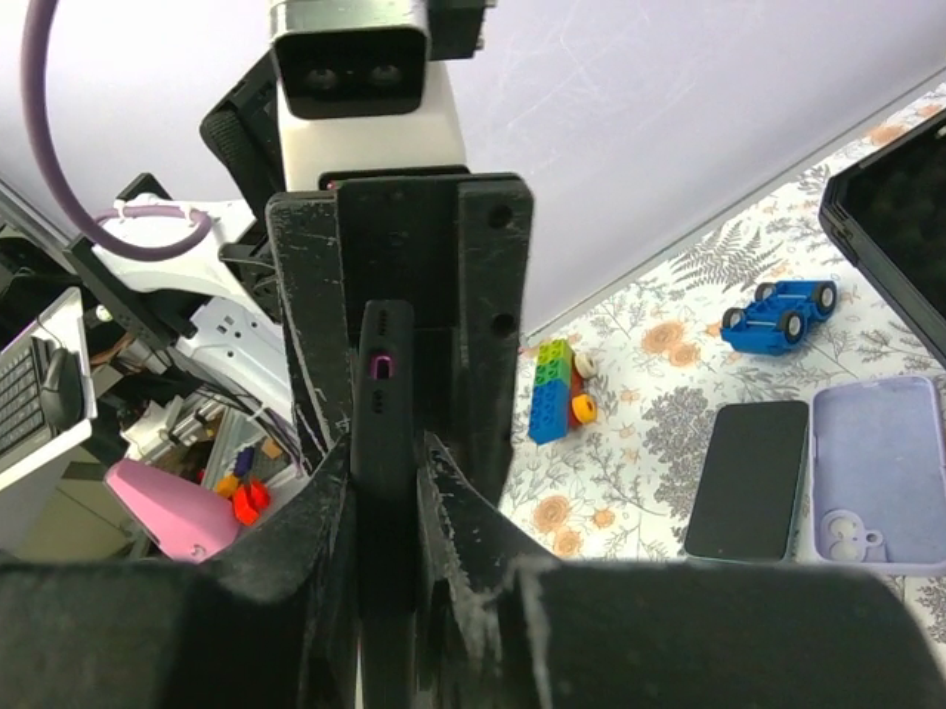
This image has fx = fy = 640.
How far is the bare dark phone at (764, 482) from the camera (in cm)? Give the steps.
True span ≈ 7.1 cm
Endpoints: (704, 468), (802, 491)
Apparent span = √((802 − 704)² + (491 − 468)²) = 101 px
Distance = focal length × true span ÷ apparent span = 640 × 7.1 ÷ 101 = 45.0 cm
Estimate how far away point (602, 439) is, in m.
0.618
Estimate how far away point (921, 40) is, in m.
0.708
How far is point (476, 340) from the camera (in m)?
0.190
